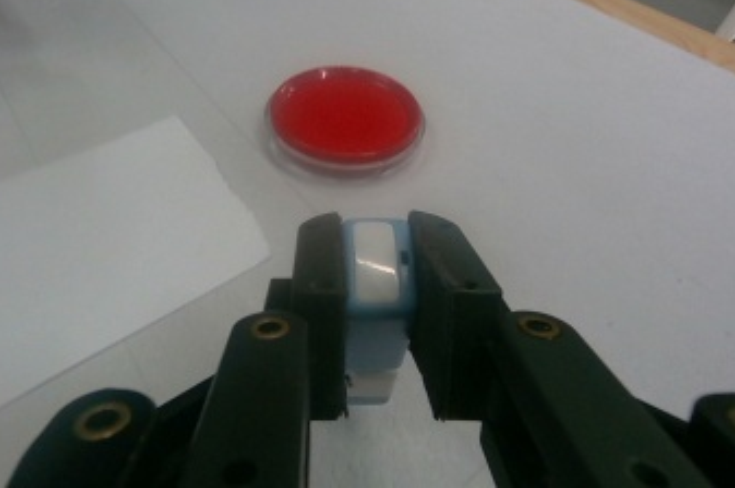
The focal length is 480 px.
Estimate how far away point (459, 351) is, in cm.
7.6
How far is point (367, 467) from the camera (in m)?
0.14
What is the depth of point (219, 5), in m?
0.33
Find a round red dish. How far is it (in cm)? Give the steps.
Position in the image: (345, 114)
Edge pixels: (269, 117), (422, 117)
Span in the image = 422 - 269 = 153 px
Physical span ≈ 7.5 cm
Distance = focal length * physical span / span in the image = 480 * 7.5 / 153 = 23.5 cm
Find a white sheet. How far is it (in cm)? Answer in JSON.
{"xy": [22, 273], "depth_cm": 18.3}
